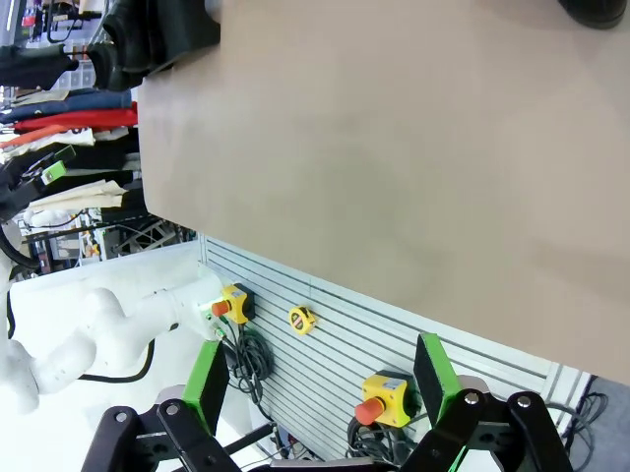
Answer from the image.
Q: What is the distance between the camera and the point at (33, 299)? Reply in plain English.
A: About 55.0 in.
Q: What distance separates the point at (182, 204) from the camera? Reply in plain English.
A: Roughly 31.0 in.
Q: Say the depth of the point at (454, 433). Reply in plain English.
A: I'd say 3.2 in.
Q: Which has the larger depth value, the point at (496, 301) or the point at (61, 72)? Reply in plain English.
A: That would be the point at (61, 72).
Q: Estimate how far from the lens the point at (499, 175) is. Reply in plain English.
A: Its depth is about 11.0 in.
